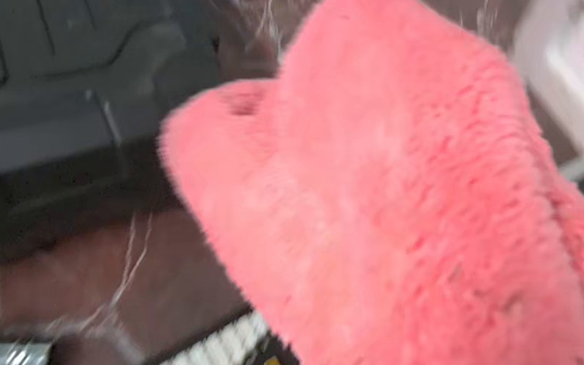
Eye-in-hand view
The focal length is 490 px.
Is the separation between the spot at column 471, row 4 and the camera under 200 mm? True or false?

False.

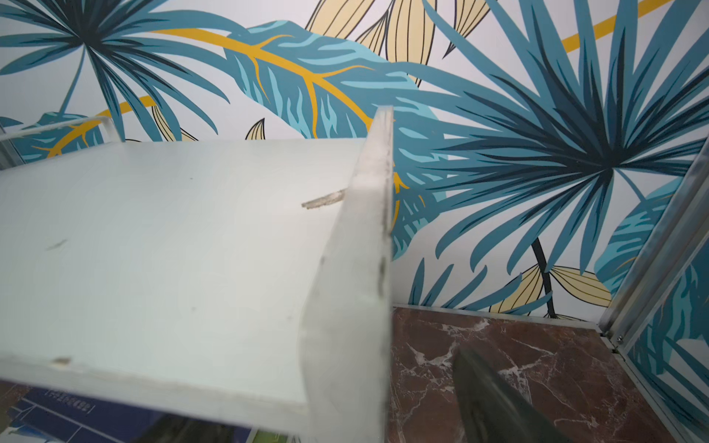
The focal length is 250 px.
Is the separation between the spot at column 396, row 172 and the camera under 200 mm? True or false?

False.

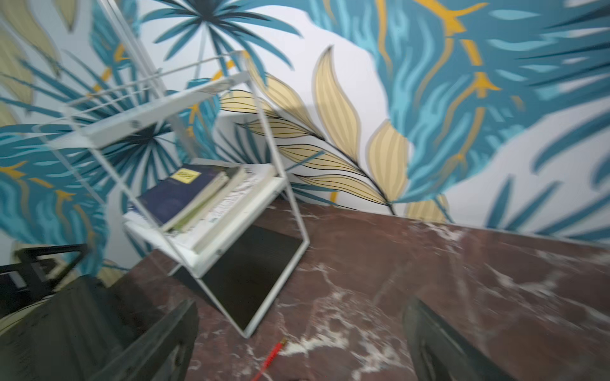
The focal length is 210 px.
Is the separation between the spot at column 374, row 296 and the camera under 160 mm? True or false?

False.

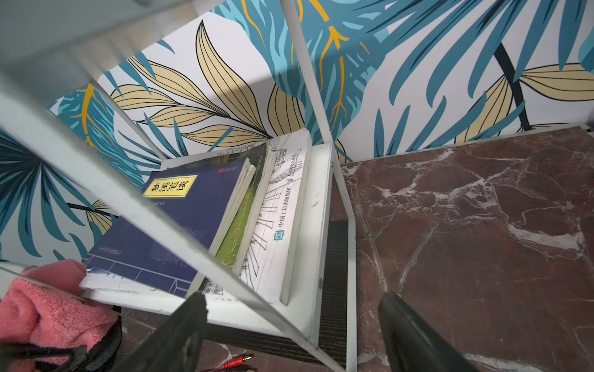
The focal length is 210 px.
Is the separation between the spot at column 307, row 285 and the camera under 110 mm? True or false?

False.

